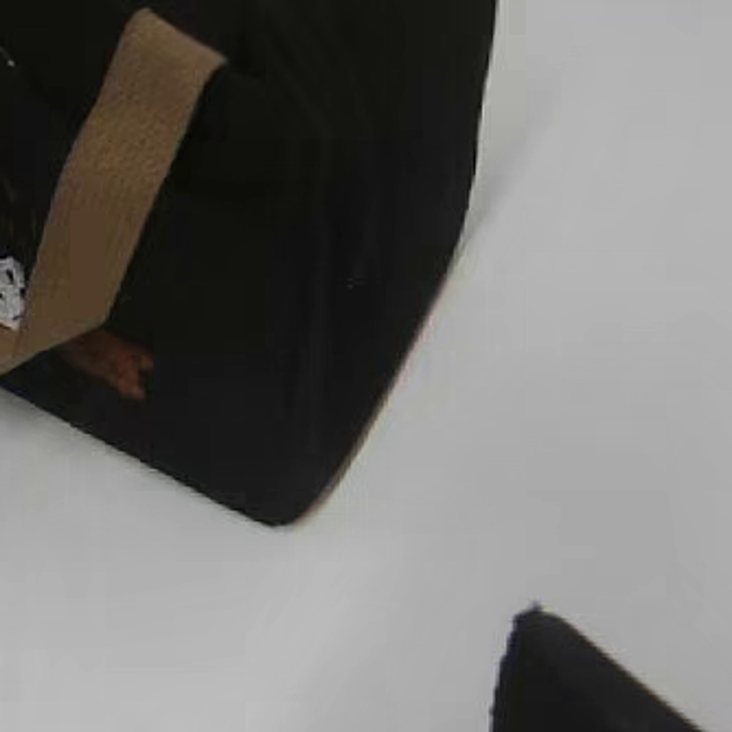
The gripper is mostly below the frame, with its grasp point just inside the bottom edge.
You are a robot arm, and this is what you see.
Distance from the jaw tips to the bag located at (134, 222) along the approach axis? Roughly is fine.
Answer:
That'd be 0.21 metres.
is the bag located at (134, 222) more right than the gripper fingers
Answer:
nope
